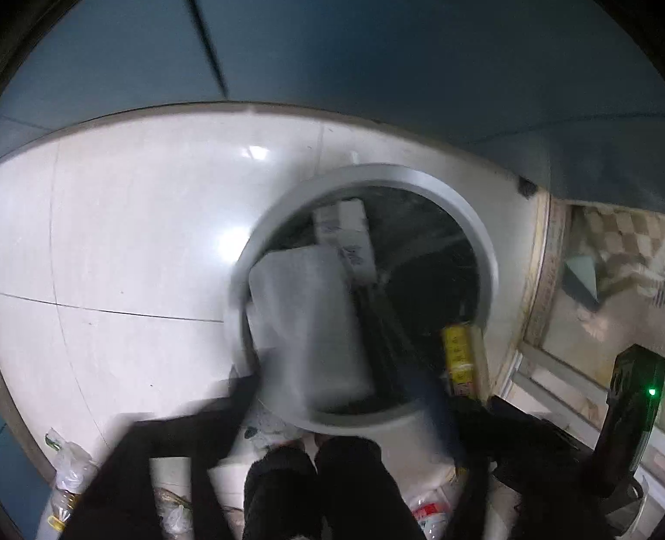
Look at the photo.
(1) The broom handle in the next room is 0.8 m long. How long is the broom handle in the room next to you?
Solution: The broom handle is 0.8 m long.
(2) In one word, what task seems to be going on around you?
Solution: Tidying
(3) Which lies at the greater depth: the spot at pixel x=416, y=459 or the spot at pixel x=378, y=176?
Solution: the spot at pixel x=416, y=459
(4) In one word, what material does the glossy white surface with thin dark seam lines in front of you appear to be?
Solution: Tile
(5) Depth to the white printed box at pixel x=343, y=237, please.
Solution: 26.0 cm
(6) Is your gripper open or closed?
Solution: My gripper is open, with its two dark jaws spread apart.
